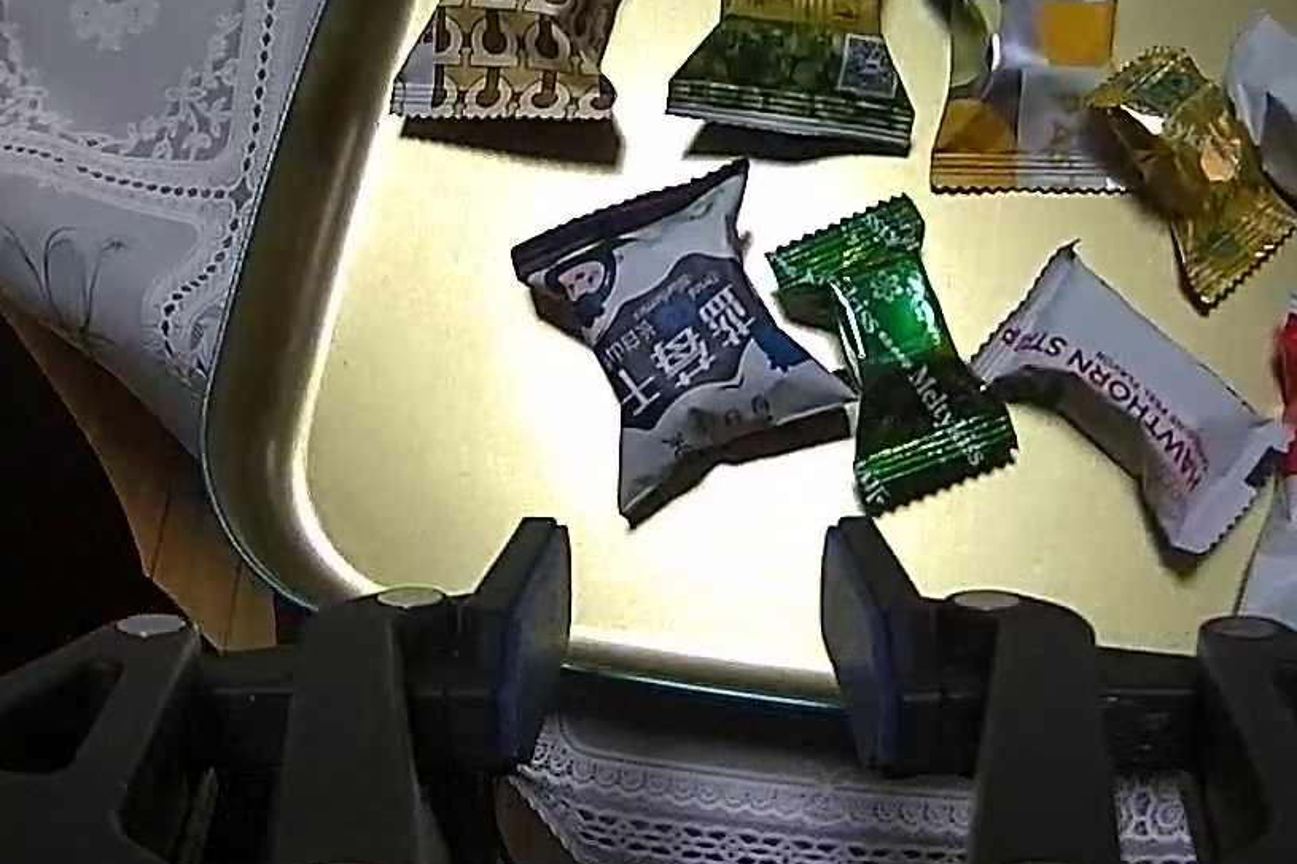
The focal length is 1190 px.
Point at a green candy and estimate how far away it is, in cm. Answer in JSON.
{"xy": [930, 427], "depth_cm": 22.9}
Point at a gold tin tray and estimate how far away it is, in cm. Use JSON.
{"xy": [400, 406], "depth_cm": 24.5}
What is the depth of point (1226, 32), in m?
0.27
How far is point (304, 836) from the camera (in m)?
0.07
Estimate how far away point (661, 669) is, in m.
0.22
